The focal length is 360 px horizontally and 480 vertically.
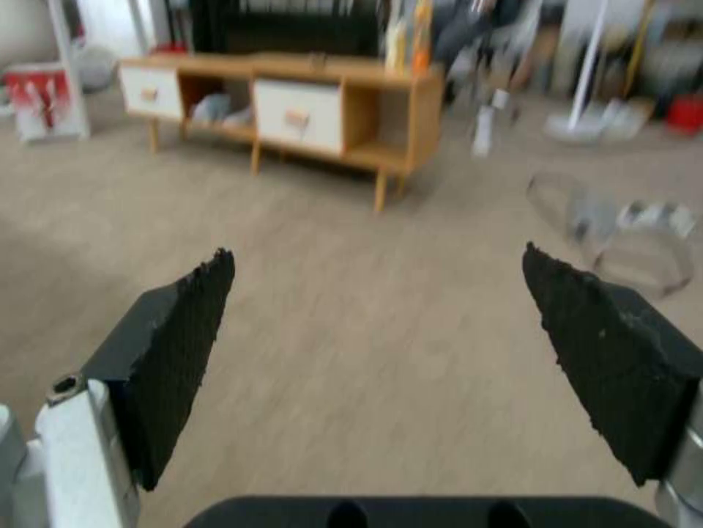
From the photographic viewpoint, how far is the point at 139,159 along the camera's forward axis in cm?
198.8

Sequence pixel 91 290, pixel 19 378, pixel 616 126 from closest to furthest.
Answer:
pixel 19 378 → pixel 91 290 → pixel 616 126

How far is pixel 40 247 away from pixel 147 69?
913 mm

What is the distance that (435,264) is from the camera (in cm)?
113.9

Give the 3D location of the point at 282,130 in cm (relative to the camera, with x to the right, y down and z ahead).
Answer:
(-31.6, -43.2, 155.7)

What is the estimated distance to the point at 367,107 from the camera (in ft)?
4.946

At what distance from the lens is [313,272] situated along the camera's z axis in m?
1.119

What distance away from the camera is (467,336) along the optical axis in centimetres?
89.0

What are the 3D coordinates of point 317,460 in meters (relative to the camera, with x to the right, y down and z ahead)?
(-0.068, 0.273, 0.653)

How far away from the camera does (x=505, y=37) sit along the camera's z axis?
234.3cm

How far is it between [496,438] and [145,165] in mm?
1987

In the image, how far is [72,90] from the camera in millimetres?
2221

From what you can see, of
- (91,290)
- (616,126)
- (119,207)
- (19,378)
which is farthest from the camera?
(616,126)

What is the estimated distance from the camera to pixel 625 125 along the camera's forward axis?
2.204 m

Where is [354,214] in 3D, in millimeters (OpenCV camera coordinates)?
(2, -143, 1418)

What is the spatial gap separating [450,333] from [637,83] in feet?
8.829

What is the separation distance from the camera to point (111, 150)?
2142 millimetres

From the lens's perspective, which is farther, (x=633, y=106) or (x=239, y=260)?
(x=633, y=106)

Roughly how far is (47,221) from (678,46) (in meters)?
3.685

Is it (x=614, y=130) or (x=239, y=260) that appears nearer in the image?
(x=239, y=260)

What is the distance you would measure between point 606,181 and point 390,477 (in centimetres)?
161.6

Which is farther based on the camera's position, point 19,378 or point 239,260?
point 239,260

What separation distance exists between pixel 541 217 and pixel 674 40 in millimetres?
2163
